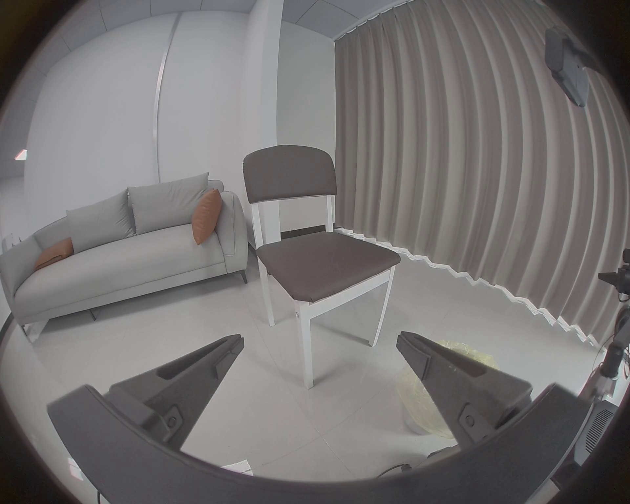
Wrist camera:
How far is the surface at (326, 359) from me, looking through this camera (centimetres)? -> 64.9 centimetres
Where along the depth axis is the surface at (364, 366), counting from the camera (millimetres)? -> 606 millimetres
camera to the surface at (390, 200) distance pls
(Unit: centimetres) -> 177.5 centimetres
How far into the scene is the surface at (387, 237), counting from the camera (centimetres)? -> 190.9 centimetres
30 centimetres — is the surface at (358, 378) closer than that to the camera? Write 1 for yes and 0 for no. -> 0
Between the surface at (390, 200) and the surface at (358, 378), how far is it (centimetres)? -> 174.8 centimetres
